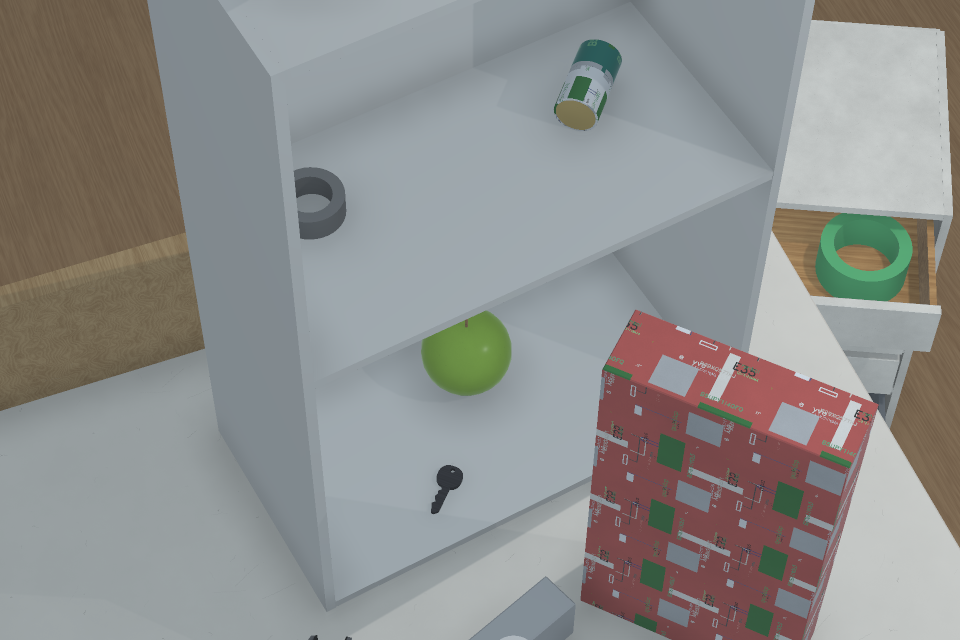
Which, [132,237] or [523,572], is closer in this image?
[523,572]

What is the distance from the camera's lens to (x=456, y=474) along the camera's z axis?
1.736 metres

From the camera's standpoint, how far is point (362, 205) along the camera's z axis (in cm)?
151.4

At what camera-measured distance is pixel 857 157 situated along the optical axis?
2.550 meters

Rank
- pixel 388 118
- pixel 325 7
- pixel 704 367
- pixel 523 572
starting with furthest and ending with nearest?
pixel 523 572 → pixel 388 118 → pixel 704 367 → pixel 325 7

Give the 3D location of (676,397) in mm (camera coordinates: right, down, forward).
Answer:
(128, 51, 1412)

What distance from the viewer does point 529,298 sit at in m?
1.844

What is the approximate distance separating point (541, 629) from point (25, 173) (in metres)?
1.717

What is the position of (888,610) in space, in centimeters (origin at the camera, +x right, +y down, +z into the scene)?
(31.7, 22.5, 168.1)

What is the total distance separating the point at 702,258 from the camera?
5.600 feet

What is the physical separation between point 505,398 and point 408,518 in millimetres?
138

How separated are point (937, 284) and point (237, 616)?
1.598 metres

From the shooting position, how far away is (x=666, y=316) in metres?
1.823

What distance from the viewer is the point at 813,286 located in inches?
100.27

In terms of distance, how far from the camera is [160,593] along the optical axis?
1.684 meters

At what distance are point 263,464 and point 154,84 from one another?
5.440 ft

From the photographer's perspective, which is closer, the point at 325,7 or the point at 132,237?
the point at 325,7
